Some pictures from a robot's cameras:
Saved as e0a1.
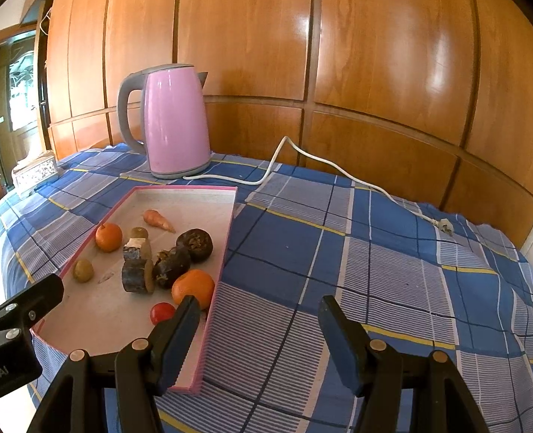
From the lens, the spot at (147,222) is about 30.0 centimetres away.
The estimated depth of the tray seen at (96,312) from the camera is 17.4 centimetres.
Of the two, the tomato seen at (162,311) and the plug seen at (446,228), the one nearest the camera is the tomato.
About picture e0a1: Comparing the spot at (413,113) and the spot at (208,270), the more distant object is the spot at (413,113).
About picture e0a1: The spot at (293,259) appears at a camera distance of 28.0 centimetres.
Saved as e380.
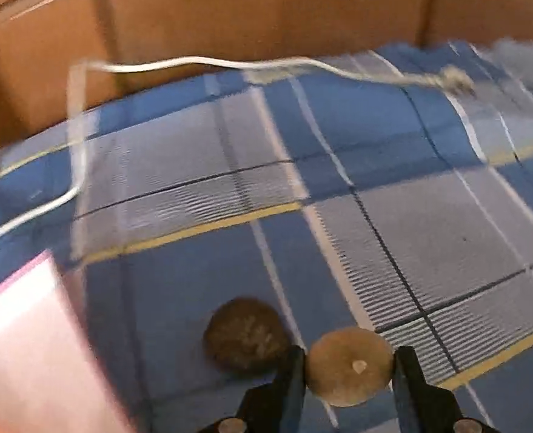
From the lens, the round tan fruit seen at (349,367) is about 9.9 centimetres away.
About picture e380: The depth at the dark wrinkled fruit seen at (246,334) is 18.3 centimetres.
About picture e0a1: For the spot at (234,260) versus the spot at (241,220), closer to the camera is the spot at (234,260).
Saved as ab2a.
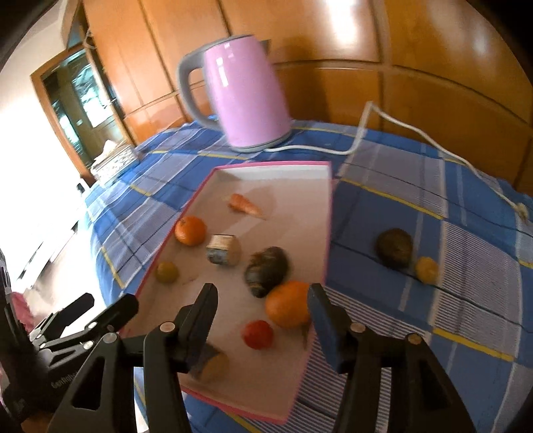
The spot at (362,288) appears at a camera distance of 17.5 centimetres.
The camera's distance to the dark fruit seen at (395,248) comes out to 17.1 centimetres.
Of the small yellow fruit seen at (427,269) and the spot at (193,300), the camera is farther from the spot at (193,300).
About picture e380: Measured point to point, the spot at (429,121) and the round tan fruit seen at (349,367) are 27.3 centimetres apart.
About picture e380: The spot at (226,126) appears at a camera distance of 33.0 centimetres.
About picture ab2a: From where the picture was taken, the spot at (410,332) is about 13.3 centimetres away.
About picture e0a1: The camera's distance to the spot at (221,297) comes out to 22.0 centimetres.
